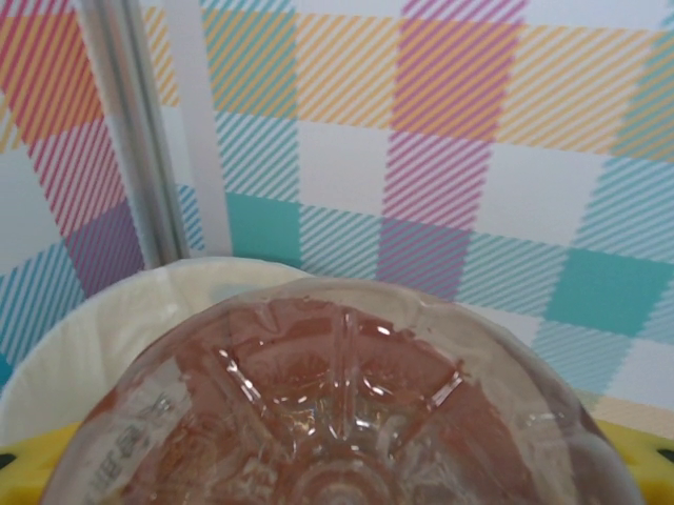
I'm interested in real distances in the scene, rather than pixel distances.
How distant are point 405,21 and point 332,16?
0.059m

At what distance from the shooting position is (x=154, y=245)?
48.6 cm

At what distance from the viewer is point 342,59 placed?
0.344 m

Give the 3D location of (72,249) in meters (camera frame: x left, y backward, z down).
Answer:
(0.244, -0.387, -0.004)

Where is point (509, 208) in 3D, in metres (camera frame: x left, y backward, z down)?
(-0.161, -0.371, -0.041)

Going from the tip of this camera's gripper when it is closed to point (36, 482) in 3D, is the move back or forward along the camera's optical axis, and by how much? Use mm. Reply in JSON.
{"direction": "back", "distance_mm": 36}

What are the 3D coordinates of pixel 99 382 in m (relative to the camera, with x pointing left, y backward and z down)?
(0.210, -0.373, 0.117)

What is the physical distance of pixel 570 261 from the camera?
38.0 cm

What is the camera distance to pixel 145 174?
1.431ft

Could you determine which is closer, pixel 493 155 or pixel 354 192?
pixel 493 155

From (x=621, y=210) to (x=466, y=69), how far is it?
17.7cm

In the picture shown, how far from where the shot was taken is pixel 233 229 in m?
0.479

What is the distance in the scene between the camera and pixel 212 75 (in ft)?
1.263

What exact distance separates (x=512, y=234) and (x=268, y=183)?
24.5 centimetres

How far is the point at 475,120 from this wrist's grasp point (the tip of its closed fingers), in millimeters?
310

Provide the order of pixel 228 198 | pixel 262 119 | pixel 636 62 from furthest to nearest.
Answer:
pixel 228 198 > pixel 262 119 > pixel 636 62

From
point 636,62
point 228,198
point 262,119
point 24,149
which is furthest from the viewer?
point 228,198

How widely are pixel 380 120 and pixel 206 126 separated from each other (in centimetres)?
17.8

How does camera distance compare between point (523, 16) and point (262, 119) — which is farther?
point (262, 119)

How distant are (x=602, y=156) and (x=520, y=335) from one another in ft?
0.656

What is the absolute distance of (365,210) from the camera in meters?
0.415

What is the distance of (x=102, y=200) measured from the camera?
413 mm

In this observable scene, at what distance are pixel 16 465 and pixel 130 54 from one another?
400 millimetres

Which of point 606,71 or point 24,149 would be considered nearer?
point 606,71

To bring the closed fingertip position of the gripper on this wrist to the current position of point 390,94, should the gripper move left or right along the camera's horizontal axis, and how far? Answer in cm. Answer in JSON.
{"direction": "right", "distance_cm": 4.9}

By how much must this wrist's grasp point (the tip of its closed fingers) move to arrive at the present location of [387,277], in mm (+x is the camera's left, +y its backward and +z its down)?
(-60, -358, -10)

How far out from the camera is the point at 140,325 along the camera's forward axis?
0.403 m
